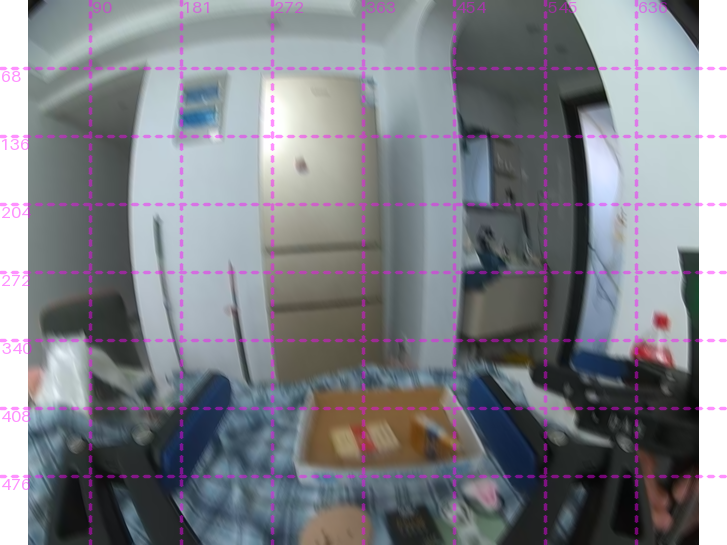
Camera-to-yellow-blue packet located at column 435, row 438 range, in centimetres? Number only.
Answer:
31.4
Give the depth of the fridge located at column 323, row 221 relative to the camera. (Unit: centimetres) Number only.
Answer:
117.3
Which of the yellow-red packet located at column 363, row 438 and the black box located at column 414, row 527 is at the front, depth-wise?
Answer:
black box
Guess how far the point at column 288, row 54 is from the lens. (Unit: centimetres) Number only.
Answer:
143.4
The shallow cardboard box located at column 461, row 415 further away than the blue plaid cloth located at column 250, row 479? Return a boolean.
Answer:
true
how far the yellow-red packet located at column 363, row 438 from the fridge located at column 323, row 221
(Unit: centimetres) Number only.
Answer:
95.2
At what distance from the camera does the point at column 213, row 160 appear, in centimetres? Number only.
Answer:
142.4
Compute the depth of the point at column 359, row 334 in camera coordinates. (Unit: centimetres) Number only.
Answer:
128.4
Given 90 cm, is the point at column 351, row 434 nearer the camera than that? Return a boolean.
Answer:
true
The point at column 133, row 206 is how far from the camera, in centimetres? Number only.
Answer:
130.4
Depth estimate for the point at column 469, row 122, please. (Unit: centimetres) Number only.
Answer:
185.1
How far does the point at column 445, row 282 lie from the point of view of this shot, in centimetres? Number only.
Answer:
147.0
